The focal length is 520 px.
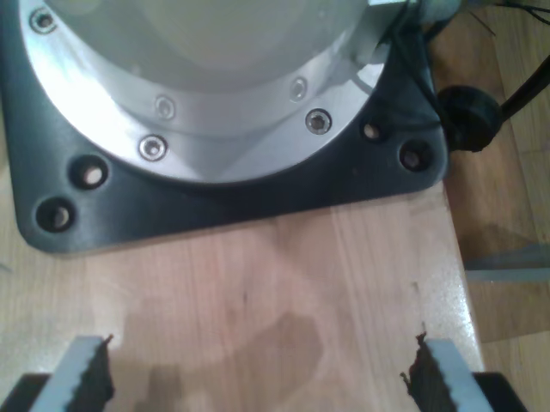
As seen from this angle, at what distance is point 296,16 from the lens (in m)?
0.08

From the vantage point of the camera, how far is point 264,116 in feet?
0.39

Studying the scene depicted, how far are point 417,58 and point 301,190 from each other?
6.6 cm

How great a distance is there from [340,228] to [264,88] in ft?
0.30

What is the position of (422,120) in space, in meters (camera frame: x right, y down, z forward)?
(0.052, -0.032, 0.186)

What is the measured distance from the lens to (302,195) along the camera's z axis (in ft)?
0.57

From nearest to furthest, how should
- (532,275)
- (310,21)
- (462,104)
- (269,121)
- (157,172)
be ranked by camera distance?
(310,21) < (269,121) < (157,172) < (462,104) < (532,275)

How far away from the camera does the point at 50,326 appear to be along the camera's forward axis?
17.1 cm

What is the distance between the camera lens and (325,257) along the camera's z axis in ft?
0.60

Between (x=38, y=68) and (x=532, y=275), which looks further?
(x=532, y=275)

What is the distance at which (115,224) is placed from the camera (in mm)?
172

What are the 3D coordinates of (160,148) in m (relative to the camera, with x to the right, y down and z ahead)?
(-0.034, -0.018, 0.155)

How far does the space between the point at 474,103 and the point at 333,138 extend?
0.182 ft

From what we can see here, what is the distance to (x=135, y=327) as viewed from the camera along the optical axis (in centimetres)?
17.4

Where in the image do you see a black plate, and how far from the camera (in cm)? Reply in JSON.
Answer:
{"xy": [224, 197], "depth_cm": 16.3}

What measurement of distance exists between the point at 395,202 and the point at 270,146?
0.06m

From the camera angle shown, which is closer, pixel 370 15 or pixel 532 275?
pixel 370 15

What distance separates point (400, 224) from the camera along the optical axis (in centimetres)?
18.6
